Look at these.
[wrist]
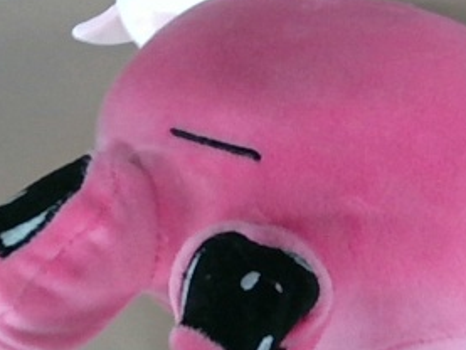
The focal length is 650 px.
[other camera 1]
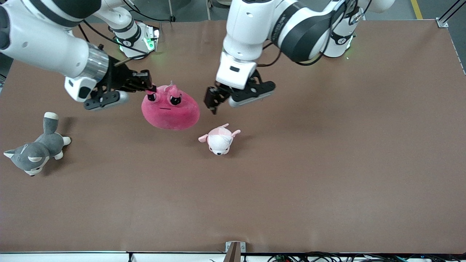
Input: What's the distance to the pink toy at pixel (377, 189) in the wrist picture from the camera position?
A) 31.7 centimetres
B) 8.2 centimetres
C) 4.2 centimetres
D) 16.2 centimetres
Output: D) 16.2 centimetres
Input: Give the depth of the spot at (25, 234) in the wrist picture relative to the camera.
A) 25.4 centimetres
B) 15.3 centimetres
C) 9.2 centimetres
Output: B) 15.3 centimetres
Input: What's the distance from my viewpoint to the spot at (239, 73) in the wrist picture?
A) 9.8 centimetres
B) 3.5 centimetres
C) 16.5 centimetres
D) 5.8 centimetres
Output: C) 16.5 centimetres
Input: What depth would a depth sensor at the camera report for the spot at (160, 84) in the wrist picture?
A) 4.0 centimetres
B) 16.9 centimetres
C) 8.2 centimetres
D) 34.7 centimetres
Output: B) 16.9 centimetres
